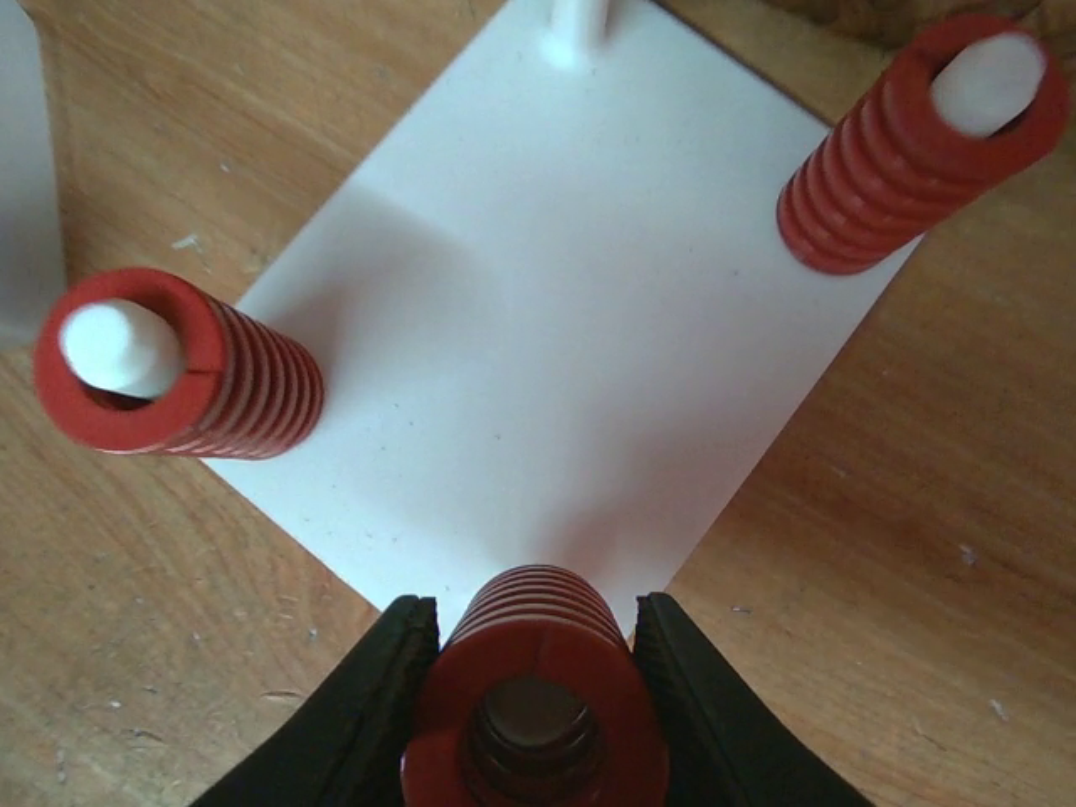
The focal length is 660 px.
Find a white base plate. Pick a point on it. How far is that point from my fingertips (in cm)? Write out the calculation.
Where the fingertips would meet: at (538, 625), depth: about 9.6 cm
White base plate: at (555, 286), depth: about 15.8 cm
Ahead = object depth - fingertip depth = 15.8 - 9.6 = 6.2 cm
Right of the fingertips: about 0.5 cm
Down from the fingertips: about -6.0 cm
Distance = sqrt(ahead^2 + right^2 + down^2) = sqrt(6.2^2 + 0.5^2 + (-6.0)^2) = 8.6 cm
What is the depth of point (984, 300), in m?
0.174
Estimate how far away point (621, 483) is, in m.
0.152
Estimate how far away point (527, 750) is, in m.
0.081
